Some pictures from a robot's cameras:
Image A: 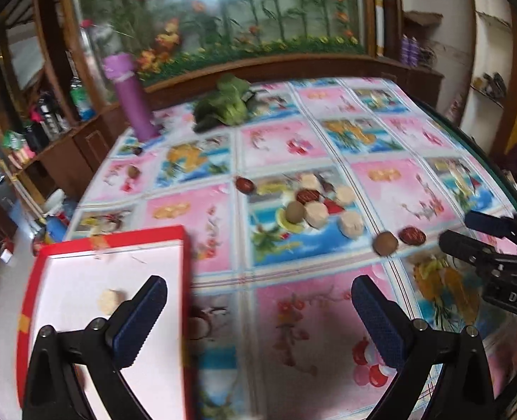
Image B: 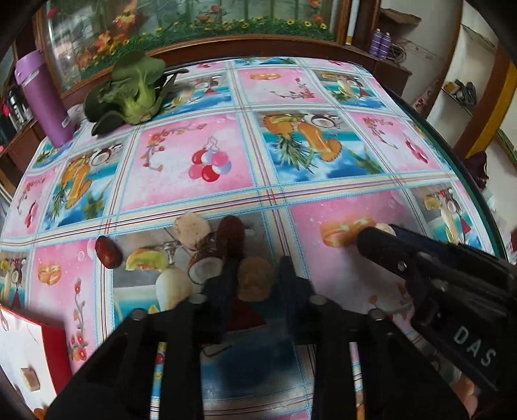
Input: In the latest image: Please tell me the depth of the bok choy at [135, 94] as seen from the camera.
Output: 0.18 m.
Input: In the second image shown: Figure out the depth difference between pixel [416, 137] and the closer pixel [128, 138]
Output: 0.03 m.
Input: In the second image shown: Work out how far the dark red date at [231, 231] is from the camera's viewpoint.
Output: 0.13 m.
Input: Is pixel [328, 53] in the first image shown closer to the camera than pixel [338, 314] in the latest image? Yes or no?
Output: No.
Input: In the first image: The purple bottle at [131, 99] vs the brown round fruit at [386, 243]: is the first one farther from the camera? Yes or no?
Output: Yes.
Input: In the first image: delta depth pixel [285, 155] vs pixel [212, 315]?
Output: 0.14 m.
